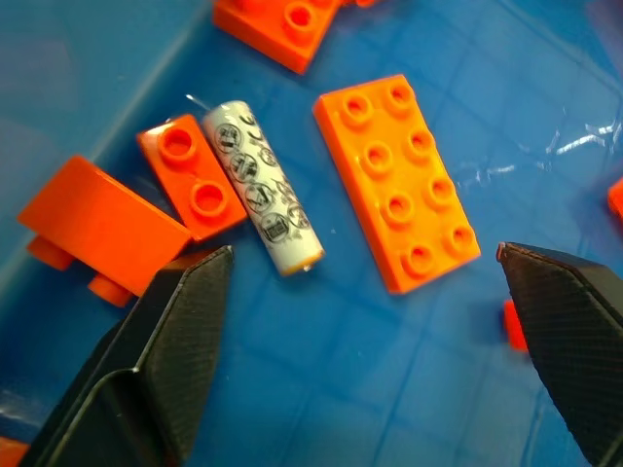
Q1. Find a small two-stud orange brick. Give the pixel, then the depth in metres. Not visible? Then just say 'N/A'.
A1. column 190, row 176, 0.096 meters

